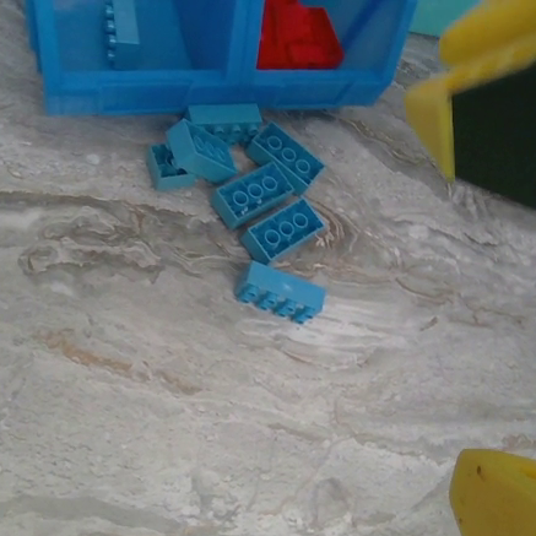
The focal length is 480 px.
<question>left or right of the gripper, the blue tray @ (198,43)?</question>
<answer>left</answer>
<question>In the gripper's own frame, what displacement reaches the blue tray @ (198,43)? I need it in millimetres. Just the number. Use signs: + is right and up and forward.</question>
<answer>-13, 90, 407</answer>
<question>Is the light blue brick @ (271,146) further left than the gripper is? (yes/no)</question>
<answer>No</answer>
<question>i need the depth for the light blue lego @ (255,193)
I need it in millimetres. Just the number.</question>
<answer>406</answer>
